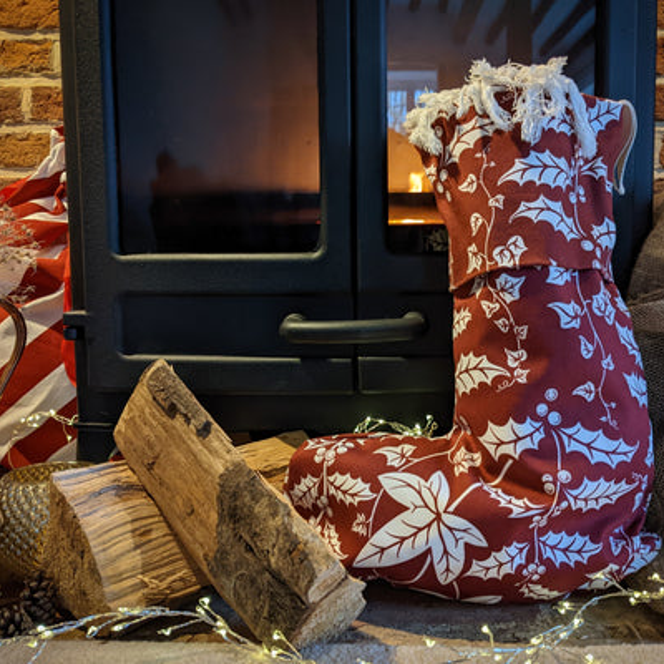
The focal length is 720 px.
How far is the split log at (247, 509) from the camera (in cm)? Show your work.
Opposite edges: (132, 392), (343, 632)
Real size ~ 31.4 cm
Size in pixels = sqrt((343 - 132)**2 + (632 - 392)**2) = 320 px
Depth = focal length * real size / size in pixels = 720 * 31.4 / 320 = 70.7 cm
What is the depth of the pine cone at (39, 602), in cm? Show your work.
Opposite edges: (36, 573), (51, 625)
Real size ~ 5.7 cm
Size in pixels = sqrt((51 - 36)**2 + (625 - 573)**2) = 54 px
Depth = focal length * real size / size in pixels = 720 * 5.7 / 54 = 76.0 cm
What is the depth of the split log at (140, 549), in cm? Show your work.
Opposite edges: (61, 602), (304, 435)
Real size ~ 31.3 cm
Size in pixels = sqrt((304 - 61)**2 + (602 - 435)**2) = 295 px
Depth = focal length * real size / size in pixels = 720 * 31.3 / 295 = 76.4 cm
